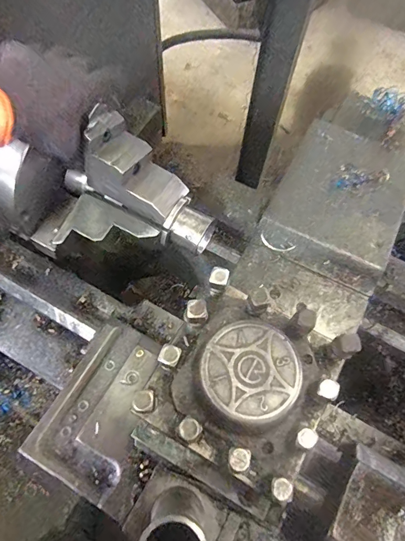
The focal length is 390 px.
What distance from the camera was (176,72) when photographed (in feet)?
6.608

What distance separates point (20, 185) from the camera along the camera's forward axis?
425 millimetres

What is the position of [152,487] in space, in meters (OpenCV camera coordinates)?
(-0.059, 0.257, 0.463)

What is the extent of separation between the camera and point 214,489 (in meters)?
0.420

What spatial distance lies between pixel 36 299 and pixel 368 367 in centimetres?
51.2

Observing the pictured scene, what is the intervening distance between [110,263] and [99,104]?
0.856 feet

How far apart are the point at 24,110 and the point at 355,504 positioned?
1.556 feet

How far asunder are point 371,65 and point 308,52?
0.346 m

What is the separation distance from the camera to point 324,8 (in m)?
2.227

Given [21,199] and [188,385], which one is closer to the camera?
[188,385]

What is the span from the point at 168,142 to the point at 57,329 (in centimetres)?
129.5

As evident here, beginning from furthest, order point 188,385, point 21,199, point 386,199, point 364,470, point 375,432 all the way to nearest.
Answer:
point 386,199
point 375,432
point 21,199
point 364,470
point 188,385

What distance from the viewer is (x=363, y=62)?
196.6 centimetres

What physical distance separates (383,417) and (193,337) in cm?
41.9

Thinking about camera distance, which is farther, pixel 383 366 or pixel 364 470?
pixel 383 366

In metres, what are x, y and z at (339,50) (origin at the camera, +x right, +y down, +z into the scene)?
(0.724, -1.163, 2.070)

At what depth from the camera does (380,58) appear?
1.966 meters

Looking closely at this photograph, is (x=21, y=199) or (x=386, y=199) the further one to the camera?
(x=386, y=199)

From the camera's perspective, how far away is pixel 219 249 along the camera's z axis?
636 millimetres

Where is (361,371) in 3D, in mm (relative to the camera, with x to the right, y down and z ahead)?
(242, 154, 595)

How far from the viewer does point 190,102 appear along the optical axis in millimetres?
1906

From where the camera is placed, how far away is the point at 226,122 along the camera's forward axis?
1873mm

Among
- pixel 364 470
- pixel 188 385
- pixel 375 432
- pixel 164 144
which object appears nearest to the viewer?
pixel 188 385
